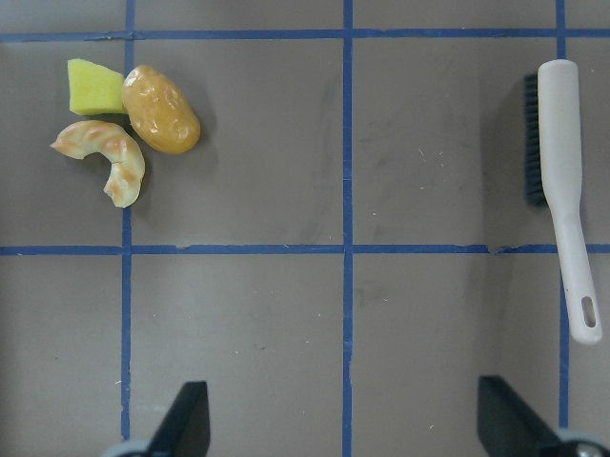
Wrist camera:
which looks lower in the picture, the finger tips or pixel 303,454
Pixel 303,454.

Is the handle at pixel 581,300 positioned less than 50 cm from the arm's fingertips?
Yes.

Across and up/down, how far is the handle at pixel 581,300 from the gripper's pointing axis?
Right: 23.5 cm; down: 3.1 cm.

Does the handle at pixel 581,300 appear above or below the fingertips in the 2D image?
Above.

